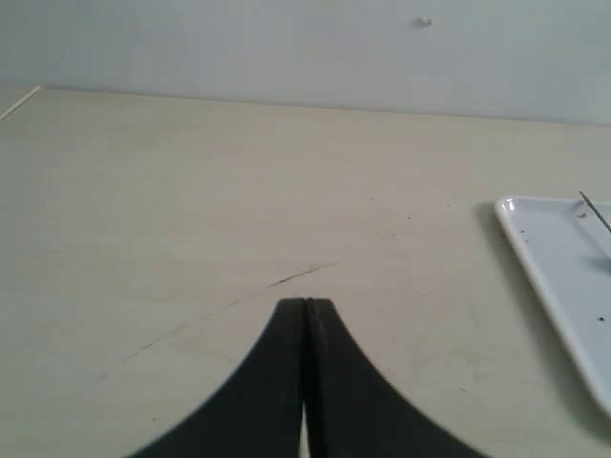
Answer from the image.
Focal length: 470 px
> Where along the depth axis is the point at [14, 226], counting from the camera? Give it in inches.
I'd say 17.1 inches.
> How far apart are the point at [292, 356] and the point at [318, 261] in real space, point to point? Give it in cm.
It comes to 33.3 centimetres.
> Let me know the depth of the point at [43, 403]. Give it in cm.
29.6 centimetres.
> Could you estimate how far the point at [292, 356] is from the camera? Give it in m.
Roughly 0.087 metres.
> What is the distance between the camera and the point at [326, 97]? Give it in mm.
About 689 millimetres.
